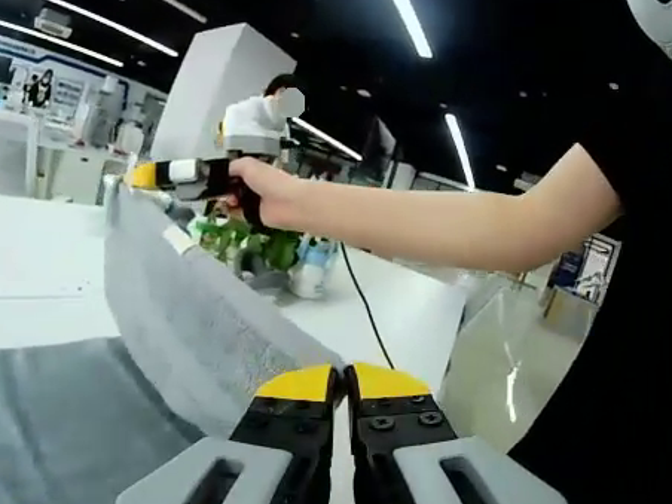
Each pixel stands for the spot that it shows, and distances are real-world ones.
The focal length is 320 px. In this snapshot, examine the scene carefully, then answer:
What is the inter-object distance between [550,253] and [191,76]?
13.778 ft

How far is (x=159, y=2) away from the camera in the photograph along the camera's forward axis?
2.612 metres

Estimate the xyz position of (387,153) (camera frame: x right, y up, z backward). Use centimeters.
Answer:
(37.0, 71.1, -219.7)

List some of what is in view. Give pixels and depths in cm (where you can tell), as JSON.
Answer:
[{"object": "white bottle", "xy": [311, 281], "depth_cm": 84.2}, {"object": "grey towel", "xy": [183, 320]}]

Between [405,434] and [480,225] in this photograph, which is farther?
[480,225]

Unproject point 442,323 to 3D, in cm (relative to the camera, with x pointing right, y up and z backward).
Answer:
(35.3, -24.5, -100.2)

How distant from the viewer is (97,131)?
2484 millimetres

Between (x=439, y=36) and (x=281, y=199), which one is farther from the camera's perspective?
(x=439, y=36)

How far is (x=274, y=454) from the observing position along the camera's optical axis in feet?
0.202

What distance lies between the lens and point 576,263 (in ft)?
16.003

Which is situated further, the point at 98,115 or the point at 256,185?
the point at 98,115

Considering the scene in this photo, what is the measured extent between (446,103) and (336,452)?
437.6 centimetres

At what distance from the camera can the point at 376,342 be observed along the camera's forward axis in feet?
2.363

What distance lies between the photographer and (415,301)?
1.193 m

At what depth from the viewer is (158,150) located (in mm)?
3425

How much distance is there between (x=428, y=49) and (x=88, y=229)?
2.806 meters

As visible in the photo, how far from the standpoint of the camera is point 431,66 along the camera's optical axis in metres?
3.004

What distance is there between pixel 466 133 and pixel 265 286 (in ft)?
15.528
